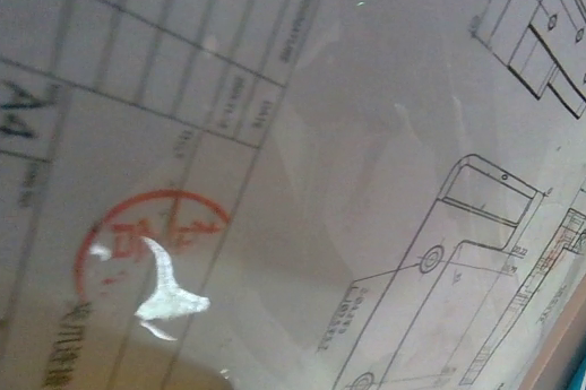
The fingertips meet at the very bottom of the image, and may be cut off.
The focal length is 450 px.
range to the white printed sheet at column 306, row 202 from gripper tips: 1.6 inches.
